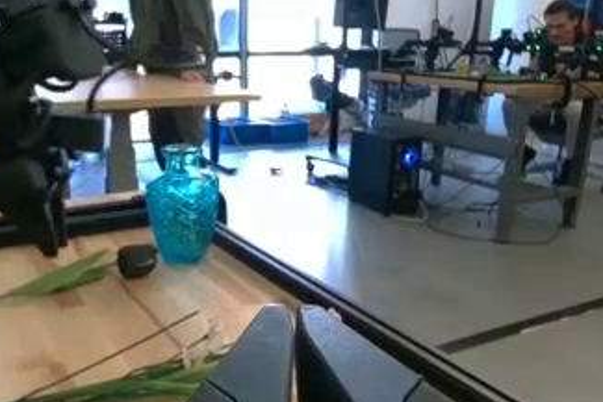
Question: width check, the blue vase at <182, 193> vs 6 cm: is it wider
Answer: yes

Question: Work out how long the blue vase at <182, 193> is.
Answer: 12.9 cm

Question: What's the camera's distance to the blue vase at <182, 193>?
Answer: 63.9 cm

